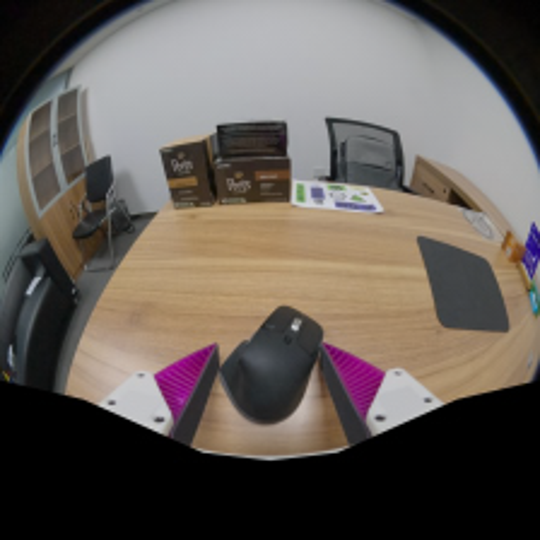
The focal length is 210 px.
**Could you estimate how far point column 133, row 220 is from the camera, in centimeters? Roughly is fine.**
It's roughly 188 centimeters from the lens.

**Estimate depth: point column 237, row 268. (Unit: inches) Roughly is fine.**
Maybe 11 inches.

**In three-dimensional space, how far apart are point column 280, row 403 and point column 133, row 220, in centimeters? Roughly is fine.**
About 237 centimeters, straight-line.

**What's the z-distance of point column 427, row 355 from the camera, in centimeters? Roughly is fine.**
18 centimeters.

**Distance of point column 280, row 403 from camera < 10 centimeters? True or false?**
False.

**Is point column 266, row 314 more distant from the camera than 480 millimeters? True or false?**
False.

